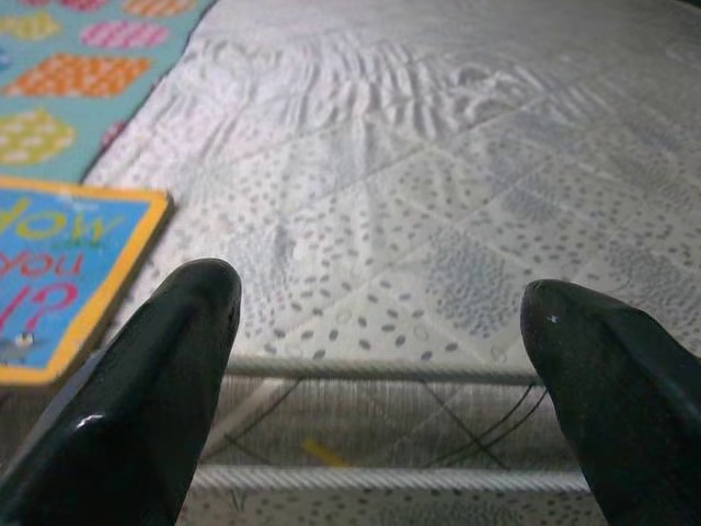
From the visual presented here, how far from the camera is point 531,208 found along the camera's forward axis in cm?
38.9

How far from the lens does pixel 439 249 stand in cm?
33.8

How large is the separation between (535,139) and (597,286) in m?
0.24

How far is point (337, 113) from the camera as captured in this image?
0.51 meters

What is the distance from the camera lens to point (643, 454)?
6.4 cm

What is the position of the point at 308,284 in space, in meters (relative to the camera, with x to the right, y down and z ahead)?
(-0.030, 0.013, 0.301)

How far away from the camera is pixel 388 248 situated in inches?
13.20

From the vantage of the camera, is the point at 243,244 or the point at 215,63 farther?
the point at 215,63

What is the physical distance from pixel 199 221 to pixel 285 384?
16.1cm

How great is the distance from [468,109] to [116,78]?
17.04 inches

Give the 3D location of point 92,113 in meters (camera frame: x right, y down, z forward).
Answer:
(-0.274, -0.160, 0.465)

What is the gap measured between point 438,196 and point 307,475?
9.73 inches

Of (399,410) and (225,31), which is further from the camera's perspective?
(225,31)

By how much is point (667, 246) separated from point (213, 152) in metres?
0.41

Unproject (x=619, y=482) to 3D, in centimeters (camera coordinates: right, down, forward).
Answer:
(4.1, 3.4, 6.9)

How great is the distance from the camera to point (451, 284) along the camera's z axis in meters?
0.31

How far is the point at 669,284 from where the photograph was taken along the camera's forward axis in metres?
0.33

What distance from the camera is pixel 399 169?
42.4cm

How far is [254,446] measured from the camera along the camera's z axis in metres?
0.26

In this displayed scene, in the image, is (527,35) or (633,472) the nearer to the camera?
(633,472)

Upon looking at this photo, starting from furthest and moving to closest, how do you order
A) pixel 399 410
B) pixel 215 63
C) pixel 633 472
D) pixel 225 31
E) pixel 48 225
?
pixel 225 31
pixel 215 63
pixel 48 225
pixel 399 410
pixel 633 472

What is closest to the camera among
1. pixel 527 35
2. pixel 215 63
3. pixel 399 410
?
pixel 399 410

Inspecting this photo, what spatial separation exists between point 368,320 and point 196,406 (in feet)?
0.68
